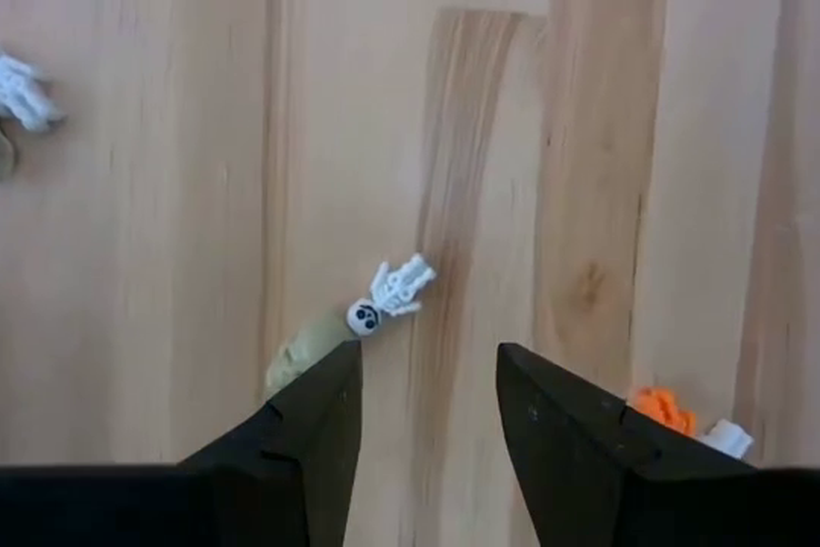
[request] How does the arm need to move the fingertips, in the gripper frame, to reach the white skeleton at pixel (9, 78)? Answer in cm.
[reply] 13.4 to the left, 6.2 up, 7.5 forward
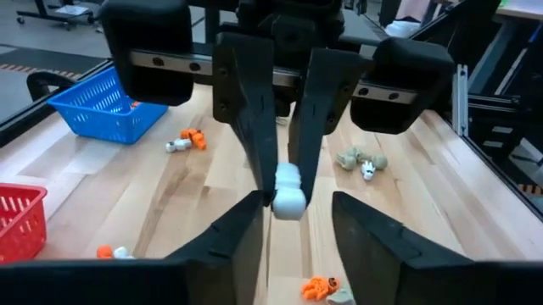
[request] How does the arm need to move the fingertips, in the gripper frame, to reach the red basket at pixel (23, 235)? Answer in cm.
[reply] 21.8 to the left, 8.4 down, 9.1 forward
